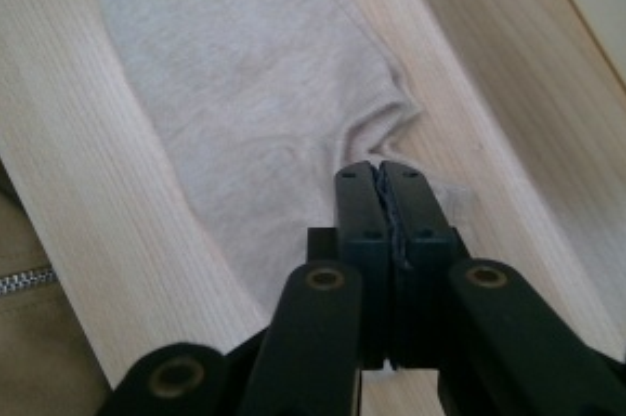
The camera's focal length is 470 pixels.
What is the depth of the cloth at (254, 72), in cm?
17.5
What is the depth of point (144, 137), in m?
0.176
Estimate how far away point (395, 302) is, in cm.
6.3
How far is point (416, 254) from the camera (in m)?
0.061
